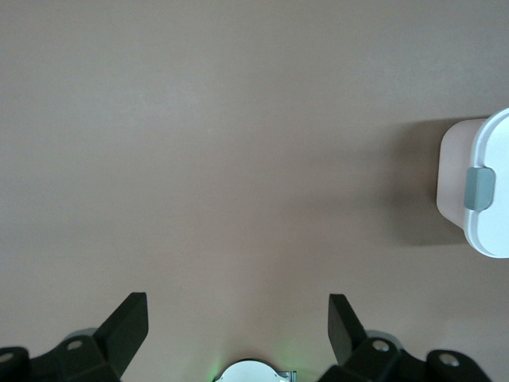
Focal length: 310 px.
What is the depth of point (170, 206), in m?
0.628
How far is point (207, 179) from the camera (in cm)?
61.5
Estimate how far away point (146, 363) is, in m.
0.717
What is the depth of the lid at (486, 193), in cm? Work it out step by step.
Physical size ≈ 21.1 cm
Edge pixels: (486, 119), (486, 255)
Apparent size = 255 − 119 = 136 px
Depth = focal length × physical size / apparent size = 310 × 21.1 / 136 = 48.1 cm
